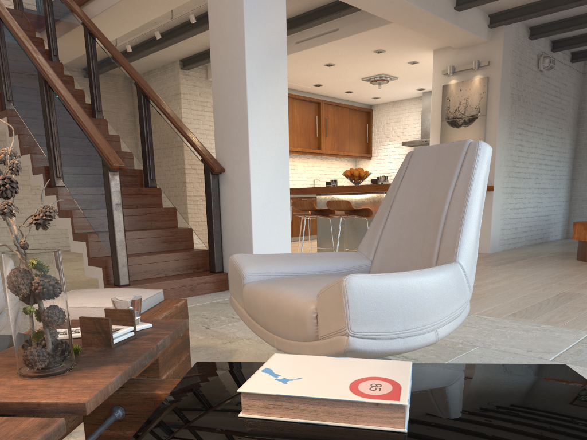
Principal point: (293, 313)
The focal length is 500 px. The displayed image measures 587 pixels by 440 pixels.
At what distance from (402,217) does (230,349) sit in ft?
3.63

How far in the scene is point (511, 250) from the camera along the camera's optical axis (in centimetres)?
728

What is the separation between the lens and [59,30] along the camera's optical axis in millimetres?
5779

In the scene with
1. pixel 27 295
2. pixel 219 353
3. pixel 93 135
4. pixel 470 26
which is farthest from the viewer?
pixel 470 26

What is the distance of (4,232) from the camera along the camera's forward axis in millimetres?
8016

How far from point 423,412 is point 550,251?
7080 mm

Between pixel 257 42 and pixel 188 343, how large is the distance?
110 inches

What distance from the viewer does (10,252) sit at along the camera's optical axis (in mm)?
1105

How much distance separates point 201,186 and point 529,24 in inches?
215

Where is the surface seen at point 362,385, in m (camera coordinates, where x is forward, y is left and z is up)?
(0.99, -0.14, -0.14)

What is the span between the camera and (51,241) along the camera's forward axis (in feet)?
28.0

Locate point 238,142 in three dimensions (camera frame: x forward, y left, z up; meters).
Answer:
(4.03, 0.44, 1.37)

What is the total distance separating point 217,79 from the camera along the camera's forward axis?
13.4ft

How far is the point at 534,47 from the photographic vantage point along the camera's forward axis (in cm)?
710

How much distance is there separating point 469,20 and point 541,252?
10.3 ft

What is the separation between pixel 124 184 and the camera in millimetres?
4920

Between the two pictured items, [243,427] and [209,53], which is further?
[209,53]

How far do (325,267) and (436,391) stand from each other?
135 cm

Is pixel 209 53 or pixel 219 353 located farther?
pixel 209 53

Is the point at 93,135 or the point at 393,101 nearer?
the point at 93,135

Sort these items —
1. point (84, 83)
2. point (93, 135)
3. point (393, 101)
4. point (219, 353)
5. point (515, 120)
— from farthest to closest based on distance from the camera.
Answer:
point (393, 101)
point (515, 120)
point (84, 83)
point (93, 135)
point (219, 353)

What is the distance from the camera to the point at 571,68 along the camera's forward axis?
825 centimetres

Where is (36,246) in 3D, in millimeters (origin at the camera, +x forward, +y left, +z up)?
(8381, 4312, 1125)
